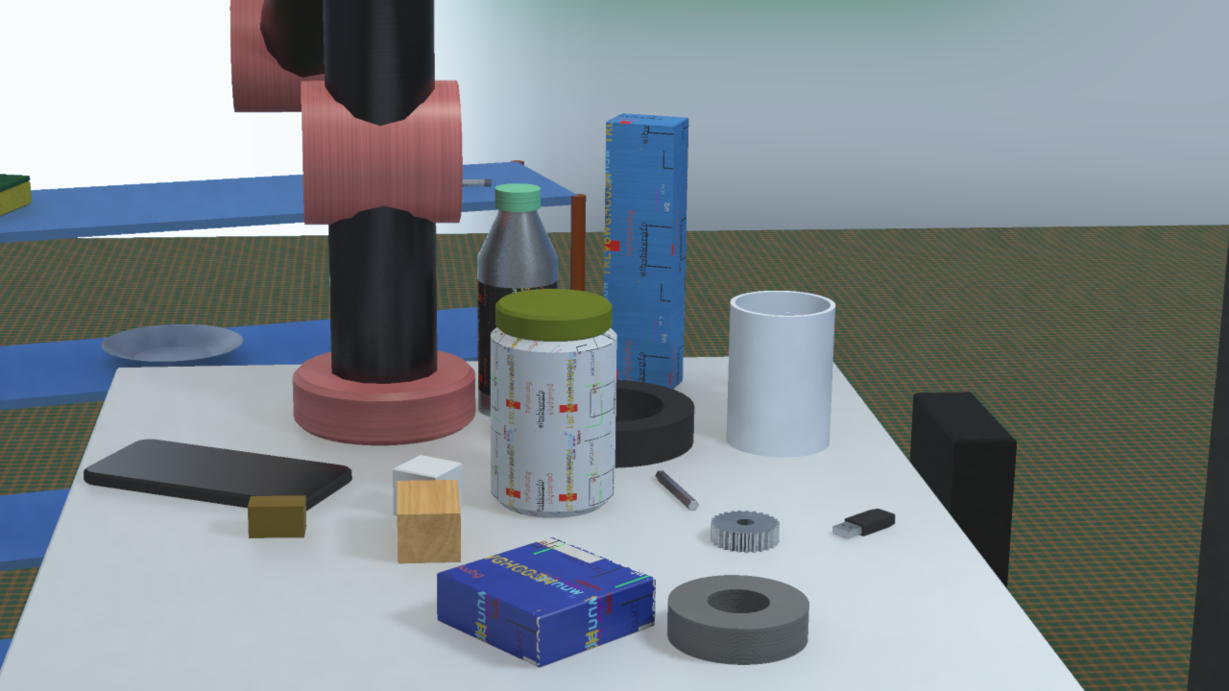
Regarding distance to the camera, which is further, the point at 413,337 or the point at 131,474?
the point at 413,337

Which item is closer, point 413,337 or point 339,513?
point 339,513

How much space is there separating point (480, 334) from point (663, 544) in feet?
0.906

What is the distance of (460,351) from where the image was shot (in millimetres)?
2592

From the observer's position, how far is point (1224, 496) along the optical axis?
164.1 centimetres

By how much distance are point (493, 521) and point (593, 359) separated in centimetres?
11.2

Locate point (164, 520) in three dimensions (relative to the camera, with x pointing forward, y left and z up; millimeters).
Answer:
(1242, 259, -101)

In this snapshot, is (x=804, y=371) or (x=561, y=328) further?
(x=804, y=371)

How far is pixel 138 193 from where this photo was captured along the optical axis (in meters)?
2.542

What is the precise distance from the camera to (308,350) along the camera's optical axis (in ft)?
8.487

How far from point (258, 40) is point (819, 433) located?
508mm

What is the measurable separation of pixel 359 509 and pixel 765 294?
1.025 ft

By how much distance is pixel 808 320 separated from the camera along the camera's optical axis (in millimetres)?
1347

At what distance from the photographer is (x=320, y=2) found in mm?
1457

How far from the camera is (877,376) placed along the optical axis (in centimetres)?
456.8

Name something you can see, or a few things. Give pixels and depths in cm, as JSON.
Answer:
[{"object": "box", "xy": [545, 601], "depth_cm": 106.3}]

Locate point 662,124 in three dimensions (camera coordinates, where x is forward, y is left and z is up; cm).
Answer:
(144.9, -3.2, 14.9)

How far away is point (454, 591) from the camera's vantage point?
1089 millimetres
